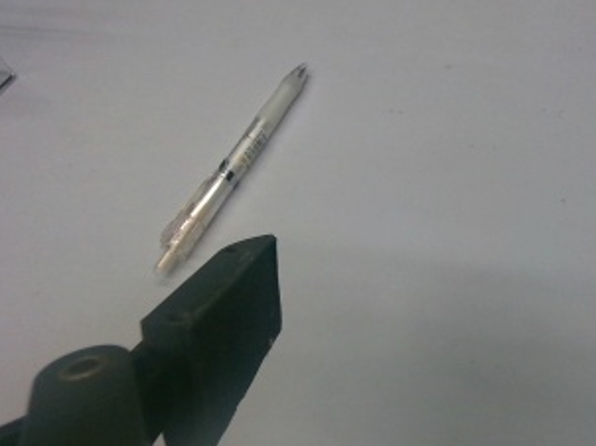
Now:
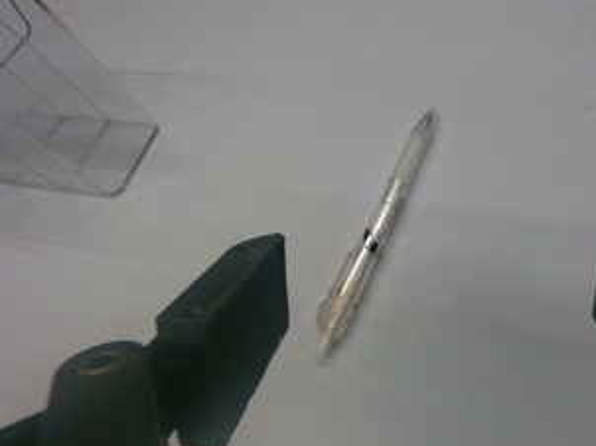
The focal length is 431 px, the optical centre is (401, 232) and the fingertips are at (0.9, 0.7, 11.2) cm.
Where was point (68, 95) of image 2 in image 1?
out of view
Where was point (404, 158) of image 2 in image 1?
[272, 101]
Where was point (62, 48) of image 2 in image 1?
out of view
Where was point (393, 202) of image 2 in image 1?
[254, 137]
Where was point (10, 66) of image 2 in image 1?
out of view
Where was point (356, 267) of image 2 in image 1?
[209, 193]
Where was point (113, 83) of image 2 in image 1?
out of view
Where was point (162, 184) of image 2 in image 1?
[16, 125]
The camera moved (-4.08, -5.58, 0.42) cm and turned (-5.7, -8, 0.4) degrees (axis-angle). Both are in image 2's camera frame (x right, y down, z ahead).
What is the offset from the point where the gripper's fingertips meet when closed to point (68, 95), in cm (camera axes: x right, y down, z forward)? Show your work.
Match in image 1: out of view, so can't triangulate
Estimated depth ≈ 23.7 cm
Right of the camera ≈ -18.6 cm
Down from the camera ≈ -7.6 cm
From the fingertips = (right, down, depth) - fingertips = (-18.6, -7.6, 23.7) - (0.9, 0.7, 11.2) = (-19.5, -8.3, 12.5) cm
Between the fingers? no
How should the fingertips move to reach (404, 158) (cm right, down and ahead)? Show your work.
Match in image 1: (272, 101)
Lens distortion: small
Without the rotation = (272, 101) rotated by (5.7, 8, -0.4) degrees = (331, 58)
Disparity in y = 58 - 158 = -100 px
Pixels from centre = 58 - 232 = -174 px
Depth = (focal length * move down - pixels from centre * move ahead) / disparity = (431 * (-5.58) - (-174) * 0.42) / (-100) = (-2404.98 - (-73.08)) / (-100) = -2331.9 / (-100) = 23.3 cm
Right of the camera = (x - centre x) * depth / focal length = (404 - 401) * 23.3 / 431 = 0.2 cm
Down from the camera = (y - centre y) * depth / focal length = (158 - 232) * 23.3 / 431 = -4.0 cm
From the fingertips = (right, down, depth) - fingertips = (0.2, -4.0, 23.3) - (0.9, 0.7, 11.2) = (-0.7, -4.7, 12.1) cm
Between the fingers? no
